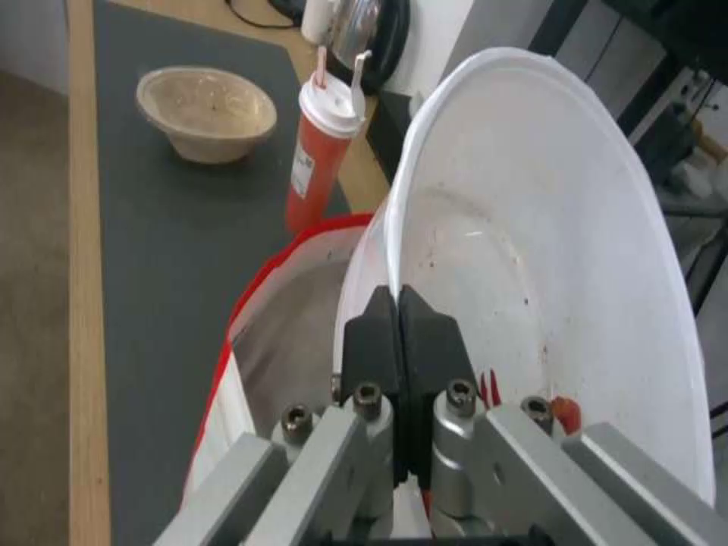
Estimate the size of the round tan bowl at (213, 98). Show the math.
True size ~ 16.4 cm
Edge pixels: (169, 140), (238, 76)
Size in the image = sqrt((238 - 169)**2 + (140 - 76)**2) = 94 px
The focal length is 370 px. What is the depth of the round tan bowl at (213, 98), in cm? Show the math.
Distance = focal length * true size / size in the image = 370 * 16.4 / 94 = 64.6 cm
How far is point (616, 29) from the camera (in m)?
0.879
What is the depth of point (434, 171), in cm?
21.1
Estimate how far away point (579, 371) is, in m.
0.243
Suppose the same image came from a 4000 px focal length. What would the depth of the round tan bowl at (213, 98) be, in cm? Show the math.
Distance = focal length * true size / size in the image = 4000 * 16.4 / 94 = 697.9 cm
